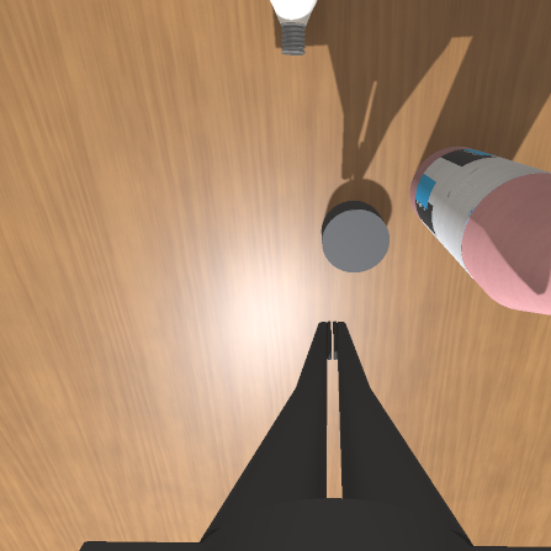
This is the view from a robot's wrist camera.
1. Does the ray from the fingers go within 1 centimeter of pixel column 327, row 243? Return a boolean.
False
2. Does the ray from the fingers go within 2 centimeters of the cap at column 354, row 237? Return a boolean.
False
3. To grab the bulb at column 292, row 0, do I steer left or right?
Left
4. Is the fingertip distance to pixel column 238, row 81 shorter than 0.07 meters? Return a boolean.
False
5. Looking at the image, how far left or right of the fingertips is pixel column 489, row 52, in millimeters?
Right by 94 millimeters
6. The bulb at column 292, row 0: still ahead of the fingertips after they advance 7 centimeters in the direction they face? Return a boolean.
False
